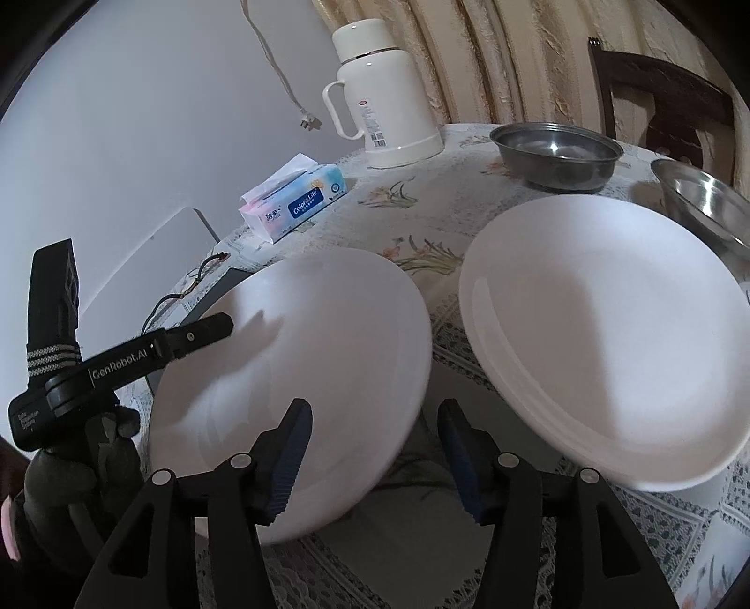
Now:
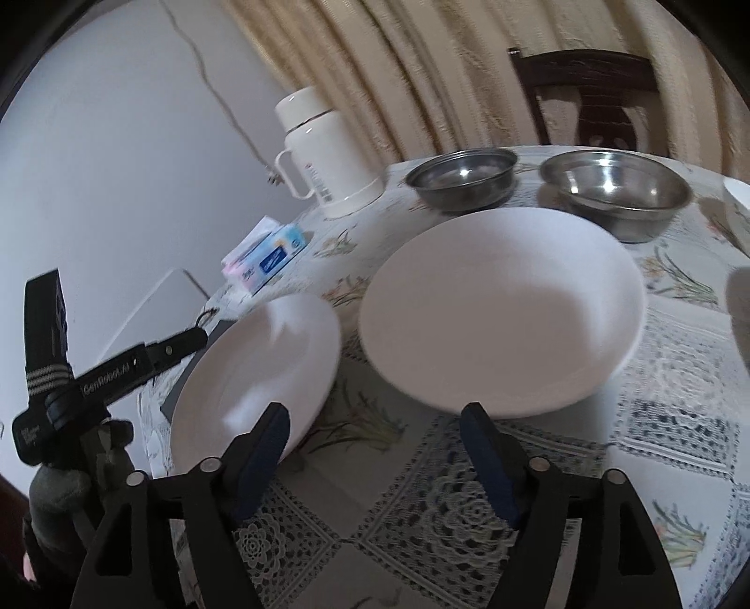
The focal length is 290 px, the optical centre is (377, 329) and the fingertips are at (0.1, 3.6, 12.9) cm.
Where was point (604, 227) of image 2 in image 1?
[717, 255]
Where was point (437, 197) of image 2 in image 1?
[530, 164]
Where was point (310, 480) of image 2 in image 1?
[358, 536]
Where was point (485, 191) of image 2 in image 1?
[586, 173]
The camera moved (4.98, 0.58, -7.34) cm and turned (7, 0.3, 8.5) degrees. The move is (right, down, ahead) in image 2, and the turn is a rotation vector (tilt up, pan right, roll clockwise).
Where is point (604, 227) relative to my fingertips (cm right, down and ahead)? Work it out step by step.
In image 1: (717, 255)
Lens distortion: too large to triangulate
Estimated depth ≈ 17.6 cm
Right of the camera ≈ 19.1 cm
Down from the camera ≈ -8.6 cm
From the fingertips = (right, down, depth) − fingertips = (19.1, -8.6, 17.6) − (0.1, 3.6, 12.9) = (19.0, -12.2, 4.7) cm
Would the fingertips close on that exact spot? no
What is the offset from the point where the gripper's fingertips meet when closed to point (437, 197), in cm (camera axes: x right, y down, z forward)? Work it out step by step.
In image 1: (530, 164)
Lens distortion: too large to triangulate
Estimated depth ≈ 28.7 cm
Right of the camera ≈ 6.6 cm
Down from the camera ≈ -14.4 cm
From the fingertips = (right, down, depth) − fingertips = (6.6, -14.4, 28.7) − (0.1, 3.6, 12.9) = (6.5, -18.0, 15.8) cm
Would the fingertips close on that exact spot? no
